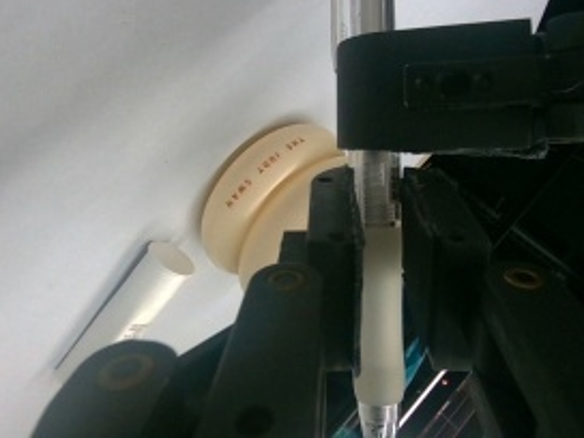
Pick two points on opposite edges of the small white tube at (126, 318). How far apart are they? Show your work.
Real size ≈ 2.4 cm
Edge pixels: (105, 302), (143, 331)
Size in pixels = √((143 − 105)² + (331 − 302)²) = 48 px
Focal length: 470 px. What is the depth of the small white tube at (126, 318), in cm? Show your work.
Depth = focal length × real size / size in pixels = 470 × 2.4 / 48 = 23.5 cm
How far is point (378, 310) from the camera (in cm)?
8.9
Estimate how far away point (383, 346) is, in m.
0.089
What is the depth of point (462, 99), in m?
0.069
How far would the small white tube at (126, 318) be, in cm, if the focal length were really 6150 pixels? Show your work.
Depth = focal length × real size / size in pixels = 6150 × 2.4 / 48 = 307.5 cm
